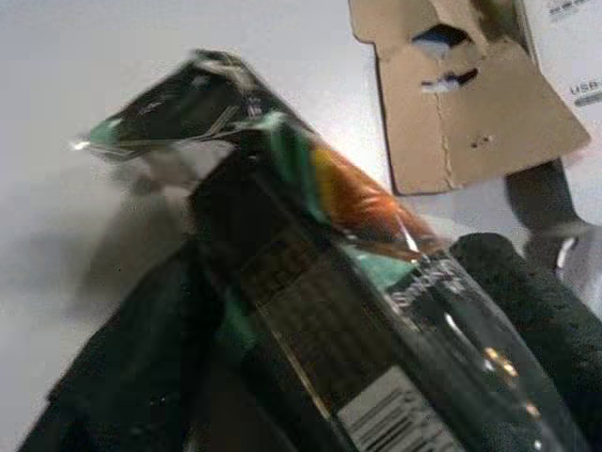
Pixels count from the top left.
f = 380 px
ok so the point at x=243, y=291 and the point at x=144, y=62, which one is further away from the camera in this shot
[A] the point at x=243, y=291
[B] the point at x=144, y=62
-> B
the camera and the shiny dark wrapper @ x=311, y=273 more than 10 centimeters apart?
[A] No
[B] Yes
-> A
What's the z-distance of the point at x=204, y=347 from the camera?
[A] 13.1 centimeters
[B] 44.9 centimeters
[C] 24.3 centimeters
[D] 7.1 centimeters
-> D
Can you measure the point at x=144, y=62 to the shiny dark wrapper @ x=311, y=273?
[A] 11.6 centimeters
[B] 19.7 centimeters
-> A
